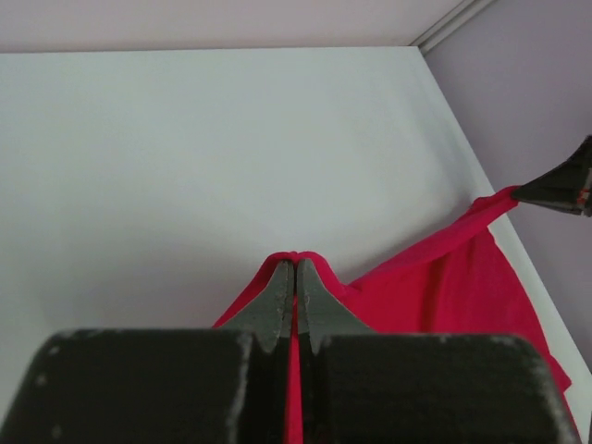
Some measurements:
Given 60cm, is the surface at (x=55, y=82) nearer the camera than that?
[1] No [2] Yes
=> 2
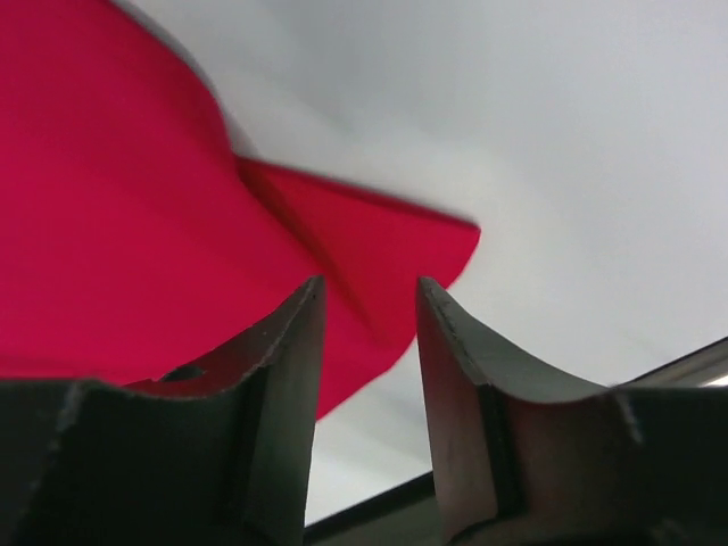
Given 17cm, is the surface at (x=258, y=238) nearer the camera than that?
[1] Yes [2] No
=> 2
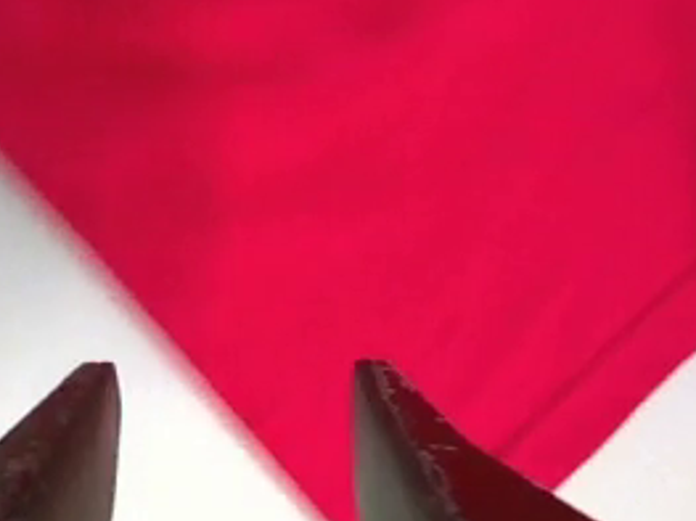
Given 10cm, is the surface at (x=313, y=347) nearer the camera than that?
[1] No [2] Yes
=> 1
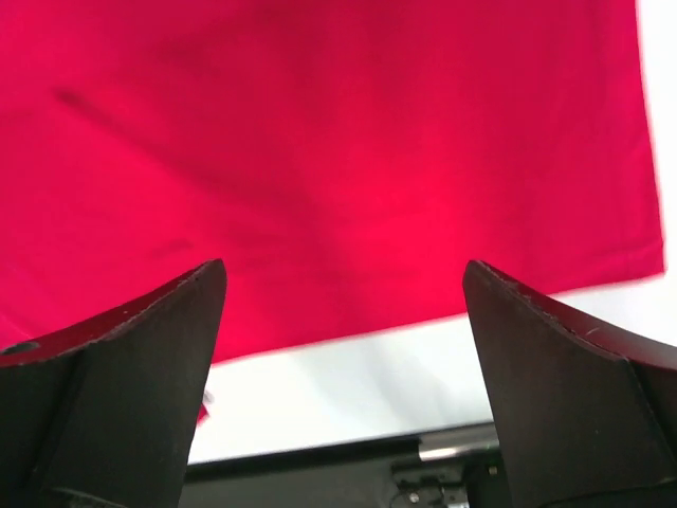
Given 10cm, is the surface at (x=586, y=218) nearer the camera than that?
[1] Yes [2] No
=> 2
